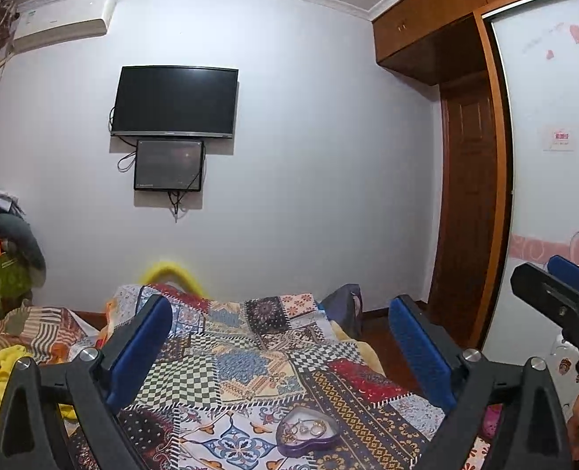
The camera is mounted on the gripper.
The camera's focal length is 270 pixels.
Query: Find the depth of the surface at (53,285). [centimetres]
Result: I'd say 125.7 centimetres.
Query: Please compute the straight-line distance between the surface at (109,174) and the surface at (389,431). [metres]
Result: Roughly 1.700 metres.
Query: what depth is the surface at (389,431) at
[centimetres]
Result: 35.0 centimetres.
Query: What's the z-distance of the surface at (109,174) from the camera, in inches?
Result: The depth is 51.7 inches.
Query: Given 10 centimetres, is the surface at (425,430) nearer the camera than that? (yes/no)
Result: No
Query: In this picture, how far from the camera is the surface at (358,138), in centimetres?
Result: Close to 179.8 centimetres.
